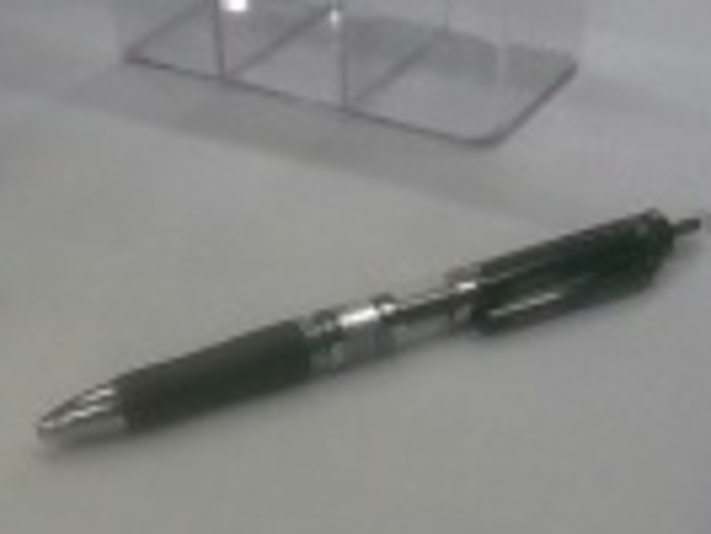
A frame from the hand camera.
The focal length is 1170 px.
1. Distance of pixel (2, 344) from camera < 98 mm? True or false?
false
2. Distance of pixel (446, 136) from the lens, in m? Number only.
0.311
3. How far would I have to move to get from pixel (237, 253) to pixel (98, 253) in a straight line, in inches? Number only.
1.3
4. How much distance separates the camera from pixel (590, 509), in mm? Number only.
204
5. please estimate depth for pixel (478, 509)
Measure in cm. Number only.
20.5
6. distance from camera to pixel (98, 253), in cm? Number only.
27.4
